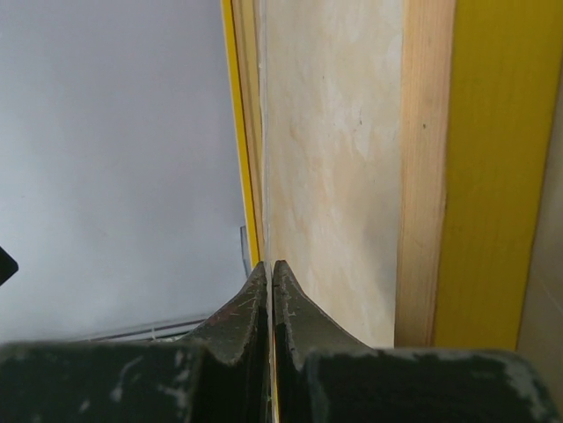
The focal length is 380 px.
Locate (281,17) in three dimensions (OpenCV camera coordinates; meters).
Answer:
(0.000, -0.113, 0.221)

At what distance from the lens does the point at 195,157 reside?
0.59 metres

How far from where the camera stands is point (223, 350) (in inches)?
2.59

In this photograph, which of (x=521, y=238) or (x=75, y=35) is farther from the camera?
(x=75, y=35)

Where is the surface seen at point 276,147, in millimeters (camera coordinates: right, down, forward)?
(-4, -49, 292)

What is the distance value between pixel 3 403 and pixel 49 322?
89.5 cm

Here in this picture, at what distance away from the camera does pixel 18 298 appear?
70.4cm

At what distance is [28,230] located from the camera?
1.992 ft

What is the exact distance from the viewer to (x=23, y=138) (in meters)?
0.51

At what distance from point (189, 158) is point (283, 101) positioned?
371 millimetres

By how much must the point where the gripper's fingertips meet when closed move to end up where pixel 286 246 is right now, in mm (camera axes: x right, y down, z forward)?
(7, 7, 161)

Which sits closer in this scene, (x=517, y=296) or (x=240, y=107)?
(x=517, y=296)

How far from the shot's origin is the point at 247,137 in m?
0.38

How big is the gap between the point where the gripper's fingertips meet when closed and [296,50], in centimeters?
11.9

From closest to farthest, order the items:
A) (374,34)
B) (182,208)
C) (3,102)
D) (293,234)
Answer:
(374,34), (293,234), (3,102), (182,208)

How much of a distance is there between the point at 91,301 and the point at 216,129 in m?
0.46

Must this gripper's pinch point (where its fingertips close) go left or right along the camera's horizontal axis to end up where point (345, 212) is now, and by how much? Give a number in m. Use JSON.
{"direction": "right", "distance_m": 0.031}

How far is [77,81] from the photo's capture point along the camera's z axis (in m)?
0.47

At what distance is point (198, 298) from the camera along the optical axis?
32.96 inches

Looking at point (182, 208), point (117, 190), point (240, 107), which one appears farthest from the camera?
point (182, 208)

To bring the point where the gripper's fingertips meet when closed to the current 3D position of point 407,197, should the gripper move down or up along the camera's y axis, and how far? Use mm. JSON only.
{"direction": "up", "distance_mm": 24}

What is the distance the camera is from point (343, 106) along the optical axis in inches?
5.86

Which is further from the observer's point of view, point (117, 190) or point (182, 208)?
point (182, 208)

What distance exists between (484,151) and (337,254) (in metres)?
0.13

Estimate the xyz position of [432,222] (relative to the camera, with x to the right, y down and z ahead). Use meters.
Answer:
(0.026, 0.002, 0.066)

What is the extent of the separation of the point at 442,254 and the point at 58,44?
0.51m

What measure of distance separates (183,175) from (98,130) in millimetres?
138
